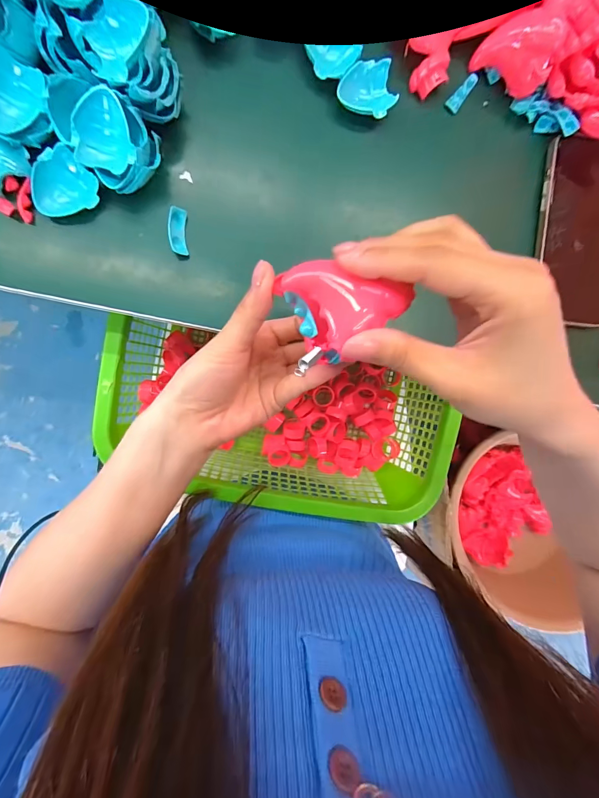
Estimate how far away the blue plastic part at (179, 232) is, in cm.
26.3
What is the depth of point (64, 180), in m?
0.236
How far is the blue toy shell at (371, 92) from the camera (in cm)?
27.1
